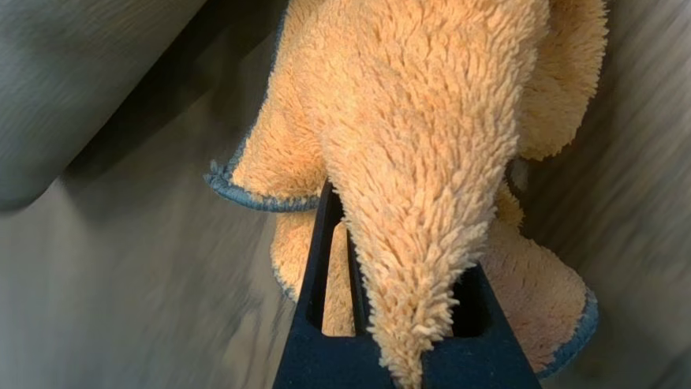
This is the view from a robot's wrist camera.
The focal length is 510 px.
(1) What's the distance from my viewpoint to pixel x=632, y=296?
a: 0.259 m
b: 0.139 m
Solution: b
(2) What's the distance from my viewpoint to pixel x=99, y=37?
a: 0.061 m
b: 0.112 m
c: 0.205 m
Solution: c
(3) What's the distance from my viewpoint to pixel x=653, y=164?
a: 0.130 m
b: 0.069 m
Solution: a
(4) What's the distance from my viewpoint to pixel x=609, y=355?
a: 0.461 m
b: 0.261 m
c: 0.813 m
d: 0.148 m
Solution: d
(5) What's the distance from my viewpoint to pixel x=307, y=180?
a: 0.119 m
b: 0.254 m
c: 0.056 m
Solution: a
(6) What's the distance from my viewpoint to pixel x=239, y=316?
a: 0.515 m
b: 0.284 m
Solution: b
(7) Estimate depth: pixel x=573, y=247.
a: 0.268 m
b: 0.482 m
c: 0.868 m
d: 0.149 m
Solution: d
